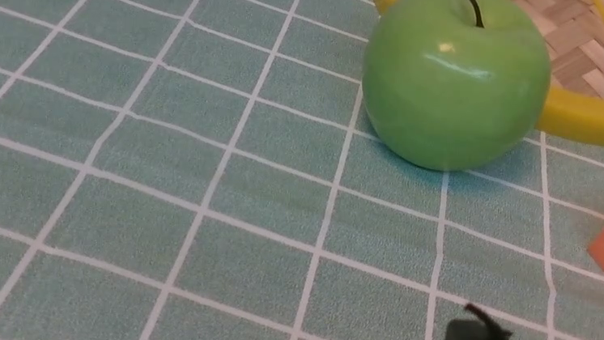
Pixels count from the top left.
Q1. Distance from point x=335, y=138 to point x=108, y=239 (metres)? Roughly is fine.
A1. 0.12 metres

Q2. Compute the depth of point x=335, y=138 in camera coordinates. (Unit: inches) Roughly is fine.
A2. 13 inches

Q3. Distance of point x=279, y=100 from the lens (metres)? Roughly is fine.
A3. 0.35 metres

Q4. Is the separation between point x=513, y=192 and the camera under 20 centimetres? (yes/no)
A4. no

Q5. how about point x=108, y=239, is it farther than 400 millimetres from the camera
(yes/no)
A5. no

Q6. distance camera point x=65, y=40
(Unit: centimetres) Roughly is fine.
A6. 34 centimetres

